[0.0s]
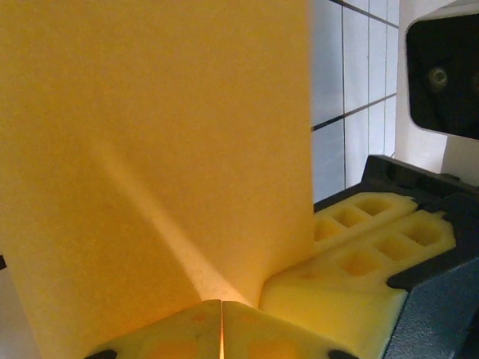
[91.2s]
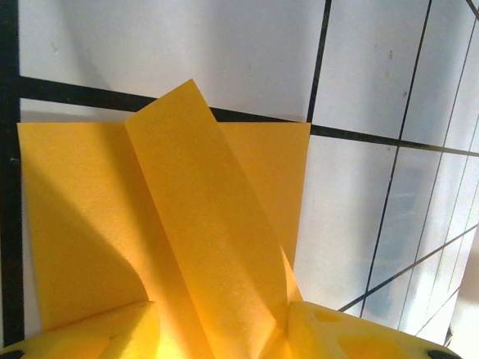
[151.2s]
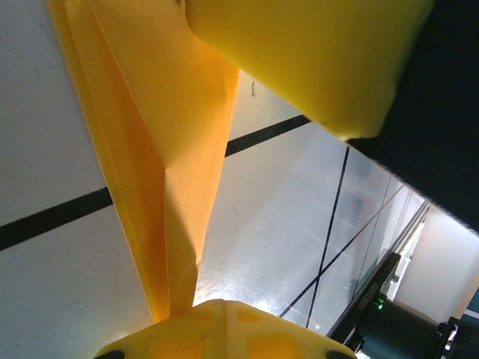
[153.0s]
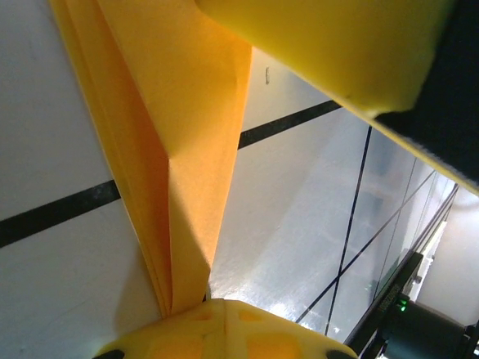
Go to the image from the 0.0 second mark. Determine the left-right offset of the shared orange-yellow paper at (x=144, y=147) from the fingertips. 2.1 centimetres left
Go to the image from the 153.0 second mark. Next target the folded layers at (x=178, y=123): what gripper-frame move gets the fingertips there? 0.8 centimetres left, 5.8 centimetres up, 1.0 centimetres back
